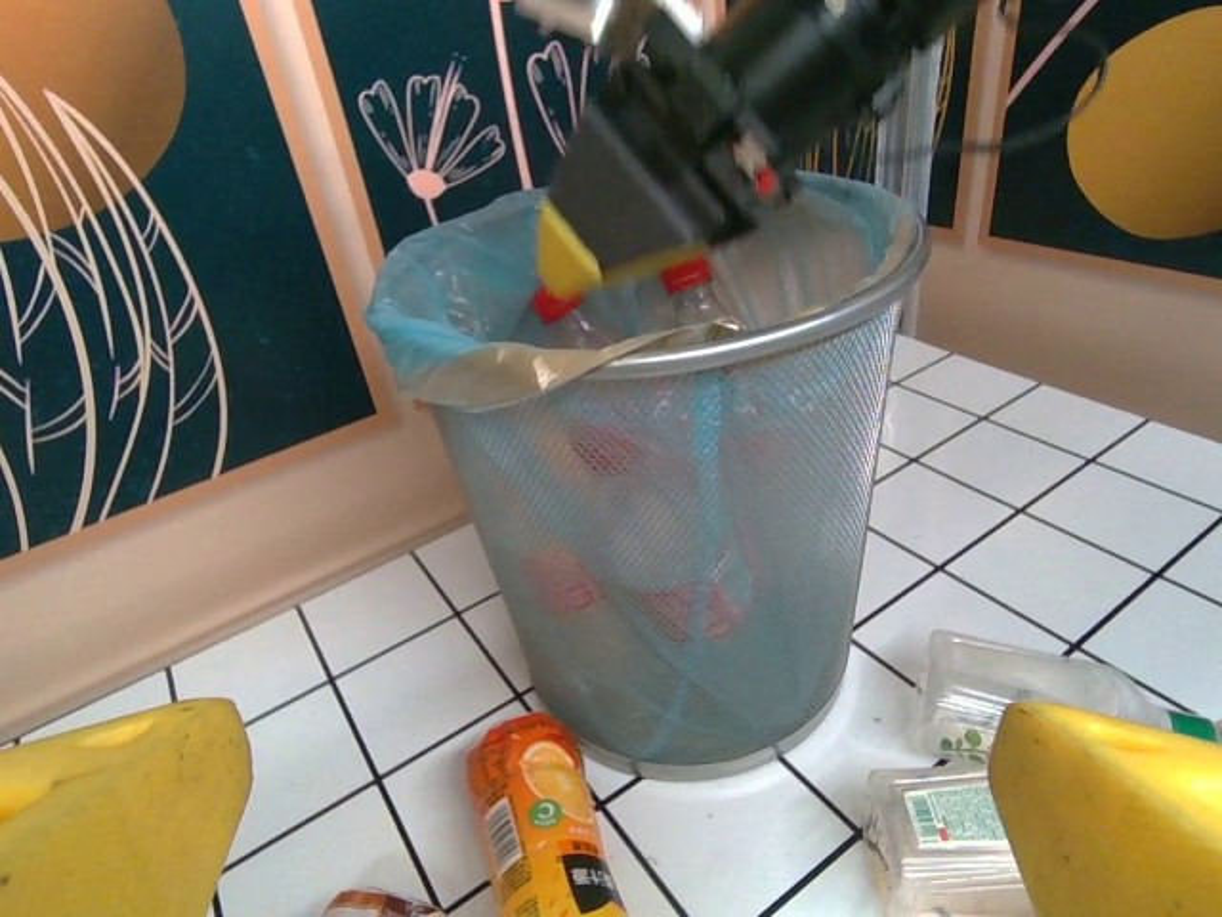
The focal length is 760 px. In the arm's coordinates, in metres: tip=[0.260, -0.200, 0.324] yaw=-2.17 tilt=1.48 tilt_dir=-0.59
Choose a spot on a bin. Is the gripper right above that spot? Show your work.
Bin: at (573, 574)
Where the gripper would land: below the image
Error right in the image: about -0.034 m
Error up in the image: about 0.204 m
Image right, in the arm's axes = (cos(yaw), sin(yaw)) = (cos(-2.17), sin(-2.17)) = (-0.564, -0.826)
Image up, in the arm's axes = (-sin(yaw), cos(yaw)) = (0.826, -0.564)
Move = error right * image right + error up * image up = -0.034 * (-0.564, -0.826) + 0.204 * (0.826, -0.564) = (0.188, -0.087) m
Goal = tip + move = (0.260, -0.200) + (0.188, -0.087) = (0.448, -0.287) m
Length of the move = sqrt(0.188^2 + (-0.087)^2) = 0.207 m
Lined up (within 0.02 m)? 0.207 >= 0.02, so no
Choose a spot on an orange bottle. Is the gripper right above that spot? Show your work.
Orange bottle: at (545, 824)
Where the gripper would land: below the image
Error right in the image: about -0.062 m
Error up in the image: about 0.156 m
Image right, in the arm's axes = (cos(yaw), sin(yaw)) = (cos(-2.17), sin(-2.17)) = (-0.564, -0.826)
Image up, in the arm's axes = (-sin(yaw), cos(yaw)) = (0.826, -0.564)
Move = error right * image right + error up * image up = -0.062 * (-0.564, -0.826) + 0.156 * (0.826, -0.564) = (0.164, -0.037) m
Goal = tip + move = (0.260, -0.200) + (0.164, -0.037) = (0.424, -0.237) m
Length of the move = sqrt(0.164^2 + (-0.037)^2) = 0.168 m
Lined up (within 0.02 m)? 0.168 >= 0.02, so no
